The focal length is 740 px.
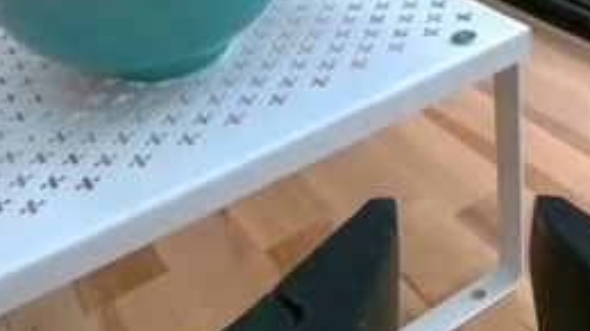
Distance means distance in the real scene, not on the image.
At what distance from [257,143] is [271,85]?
3.5cm

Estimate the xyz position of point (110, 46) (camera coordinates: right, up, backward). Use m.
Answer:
(-0.057, 0.038, -0.238)

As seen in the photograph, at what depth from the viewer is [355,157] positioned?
43.9 cm

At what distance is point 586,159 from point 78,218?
0.288m

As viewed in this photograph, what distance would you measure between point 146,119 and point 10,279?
0.071 metres

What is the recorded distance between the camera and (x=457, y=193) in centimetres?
39.9

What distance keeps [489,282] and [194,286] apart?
0.485 ft

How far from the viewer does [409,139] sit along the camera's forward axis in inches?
17.40

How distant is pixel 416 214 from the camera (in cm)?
39.3

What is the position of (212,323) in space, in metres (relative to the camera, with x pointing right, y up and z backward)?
(-0.037, -0.074, -0.364)

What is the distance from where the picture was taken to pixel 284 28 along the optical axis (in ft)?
0.951

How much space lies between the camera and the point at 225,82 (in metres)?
0.265

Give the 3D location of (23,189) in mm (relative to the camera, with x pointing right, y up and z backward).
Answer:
(-80, -6, -234)

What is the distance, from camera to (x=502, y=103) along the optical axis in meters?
0.286

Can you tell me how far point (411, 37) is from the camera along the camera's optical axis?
10.51 inches

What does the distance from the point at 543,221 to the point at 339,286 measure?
3.3 cm

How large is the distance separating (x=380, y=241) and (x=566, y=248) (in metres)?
0.022

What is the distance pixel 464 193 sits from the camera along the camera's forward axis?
0.398m
